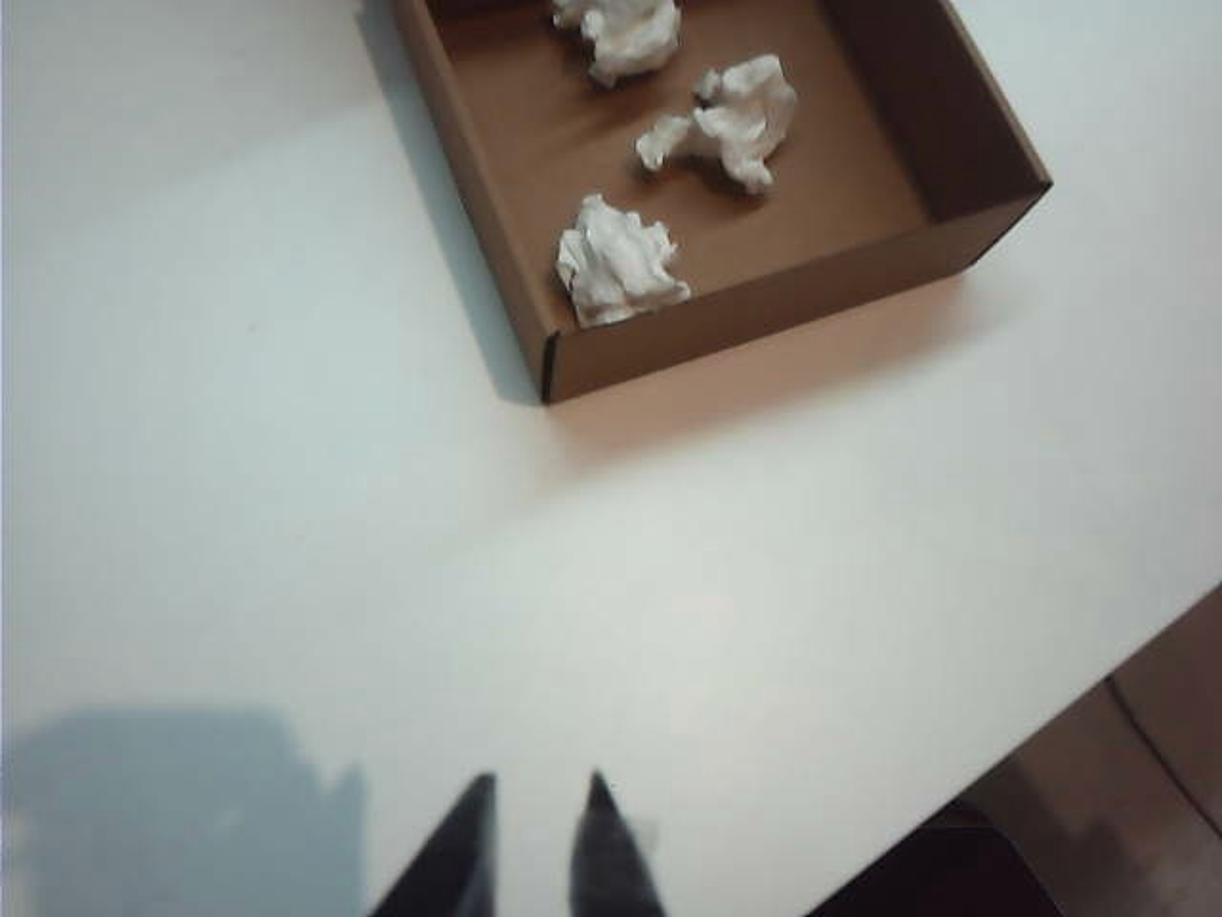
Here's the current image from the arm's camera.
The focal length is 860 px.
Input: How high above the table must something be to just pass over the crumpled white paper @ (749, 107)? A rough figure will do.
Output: 38 mm
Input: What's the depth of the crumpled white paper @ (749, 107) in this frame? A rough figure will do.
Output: 360 mm
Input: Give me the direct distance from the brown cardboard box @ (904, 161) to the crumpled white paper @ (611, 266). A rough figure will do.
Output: 159 mm
